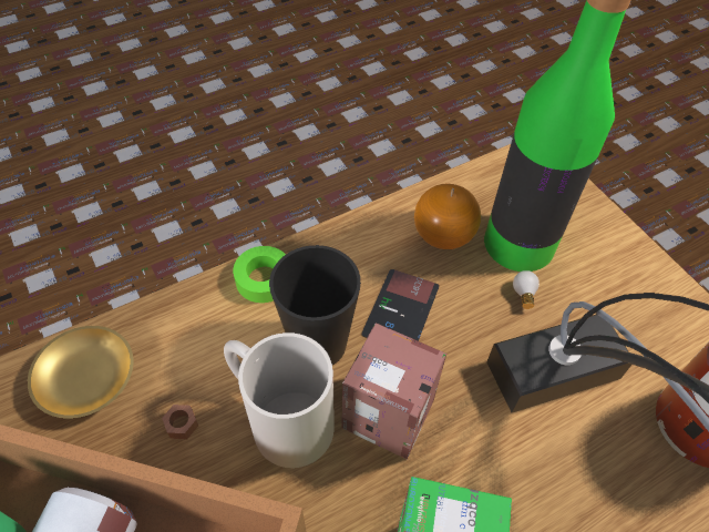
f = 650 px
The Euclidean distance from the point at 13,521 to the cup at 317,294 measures 30.3 centimeters.
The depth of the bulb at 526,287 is 63.8 centimeters.
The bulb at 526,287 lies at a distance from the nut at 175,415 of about 35.1 centimeters.
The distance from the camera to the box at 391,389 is 49.5 centimeters.
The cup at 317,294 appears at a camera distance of 60.1 centimeters.
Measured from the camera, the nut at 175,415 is 56.9 centimeters away.
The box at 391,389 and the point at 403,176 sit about 156.6 centimeters from each other.
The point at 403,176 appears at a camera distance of 201.1 centimeters.
